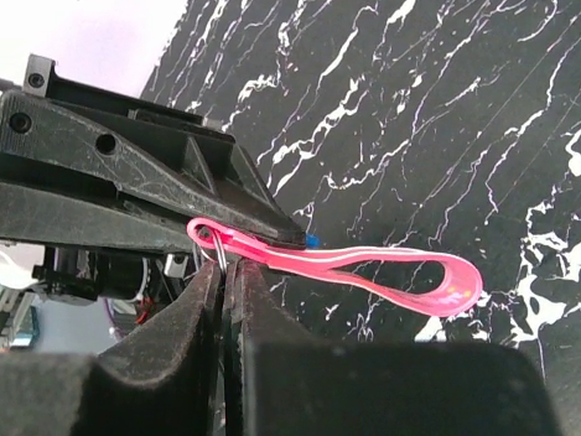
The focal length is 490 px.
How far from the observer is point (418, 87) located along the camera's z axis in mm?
365

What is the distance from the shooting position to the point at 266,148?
0.478m

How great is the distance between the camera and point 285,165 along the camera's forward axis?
0.453 m

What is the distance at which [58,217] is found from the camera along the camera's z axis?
0.589 ft

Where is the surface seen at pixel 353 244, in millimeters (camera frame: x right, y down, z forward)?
(48, 20, 378)

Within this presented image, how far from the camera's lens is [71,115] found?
6.81 inches

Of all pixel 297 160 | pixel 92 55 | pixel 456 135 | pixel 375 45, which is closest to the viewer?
pixel 456 135

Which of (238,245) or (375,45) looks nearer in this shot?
(238,245)

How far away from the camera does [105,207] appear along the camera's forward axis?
0.588 feet

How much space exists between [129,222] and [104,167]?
22mm

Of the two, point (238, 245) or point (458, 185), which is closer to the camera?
point (238, 245)

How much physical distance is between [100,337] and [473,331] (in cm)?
52.9

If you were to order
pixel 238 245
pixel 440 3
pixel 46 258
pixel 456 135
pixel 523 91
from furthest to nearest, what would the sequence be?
pixel 46 258, pixel 440 3, pixel 456 135, pixel 523 91, pixel 238 245

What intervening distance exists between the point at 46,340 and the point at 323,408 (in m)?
0.918

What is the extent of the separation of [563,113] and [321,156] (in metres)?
0.186

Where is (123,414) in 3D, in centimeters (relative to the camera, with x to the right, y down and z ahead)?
(-1.6, 1.8, 4.4)

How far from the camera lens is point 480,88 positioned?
33.0 centimetres

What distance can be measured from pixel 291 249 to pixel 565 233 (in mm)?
185

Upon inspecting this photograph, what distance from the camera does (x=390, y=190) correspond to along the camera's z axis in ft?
1.195

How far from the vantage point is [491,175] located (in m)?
0.313

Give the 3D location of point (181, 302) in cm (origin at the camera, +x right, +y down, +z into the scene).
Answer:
(-2.3, 1.8, 10.3)

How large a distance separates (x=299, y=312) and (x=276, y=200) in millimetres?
108
